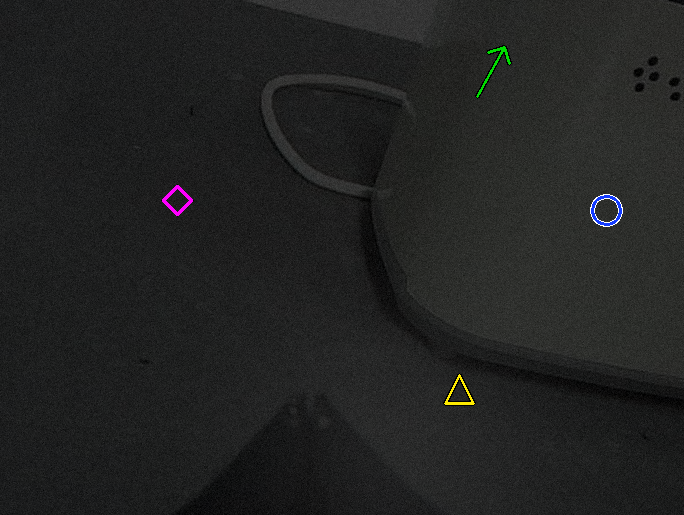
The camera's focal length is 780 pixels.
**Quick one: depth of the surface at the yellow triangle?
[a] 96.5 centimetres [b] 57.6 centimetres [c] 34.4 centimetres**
[c]

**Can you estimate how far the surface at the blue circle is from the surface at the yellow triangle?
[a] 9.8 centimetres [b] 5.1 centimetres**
[a]

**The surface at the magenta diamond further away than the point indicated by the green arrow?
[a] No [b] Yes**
[b]

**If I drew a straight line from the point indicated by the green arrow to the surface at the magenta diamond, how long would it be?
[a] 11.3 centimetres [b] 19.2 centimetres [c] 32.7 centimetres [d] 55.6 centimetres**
[b]

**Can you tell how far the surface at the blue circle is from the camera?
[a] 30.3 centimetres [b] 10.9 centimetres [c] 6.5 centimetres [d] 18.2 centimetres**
[a]

